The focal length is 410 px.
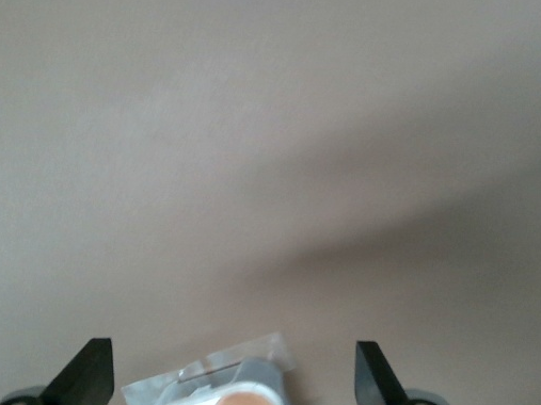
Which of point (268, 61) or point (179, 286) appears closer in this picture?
point (268, 61)

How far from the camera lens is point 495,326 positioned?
271 mm

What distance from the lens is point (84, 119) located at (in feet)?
0.887

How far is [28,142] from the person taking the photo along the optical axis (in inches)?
10.90

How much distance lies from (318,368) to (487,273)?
0.423ft

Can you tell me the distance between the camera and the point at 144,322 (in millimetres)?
295

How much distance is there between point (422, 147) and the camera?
0.834ft

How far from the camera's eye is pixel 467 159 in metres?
0.253

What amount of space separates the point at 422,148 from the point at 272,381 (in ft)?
0.590

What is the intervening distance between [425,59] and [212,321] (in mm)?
219

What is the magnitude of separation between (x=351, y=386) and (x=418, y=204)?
0.136 meters

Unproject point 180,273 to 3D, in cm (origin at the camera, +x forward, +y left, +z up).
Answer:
(28.5, 6.2, -4.9)

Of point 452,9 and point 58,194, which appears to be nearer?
point 452,9

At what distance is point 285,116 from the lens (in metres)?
0.258

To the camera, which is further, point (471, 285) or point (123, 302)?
point (123, 302)

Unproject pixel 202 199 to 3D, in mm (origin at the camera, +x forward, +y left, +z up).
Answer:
(274, 45, 2)

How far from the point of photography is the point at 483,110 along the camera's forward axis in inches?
9.73

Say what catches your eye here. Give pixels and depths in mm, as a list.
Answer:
- box (208,379): 292 mm
